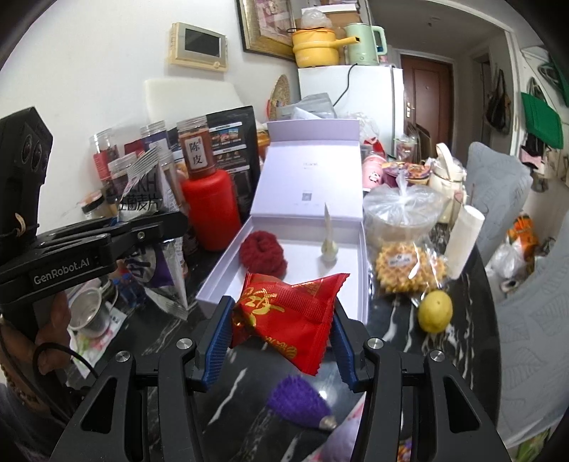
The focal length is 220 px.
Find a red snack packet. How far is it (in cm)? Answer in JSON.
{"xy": [285, 313], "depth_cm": 9.5}
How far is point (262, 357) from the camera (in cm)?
25.6
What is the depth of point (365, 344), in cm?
7.2
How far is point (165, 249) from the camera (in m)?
0.14
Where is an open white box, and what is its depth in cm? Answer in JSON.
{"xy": [363, 256], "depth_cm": 32.8}
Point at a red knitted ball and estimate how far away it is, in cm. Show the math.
Pixel: (263, 252)
Opposite edges: (239, 247), (285, 258)
Size in pixels = √((285 − 239)² + (258 − 247)²) = 47 px
True size ≈ 8.2 cm
Depth = focal length × true size ÷ size in pixels = 220 × 8.2 ÷ 47 = 38.4 cm
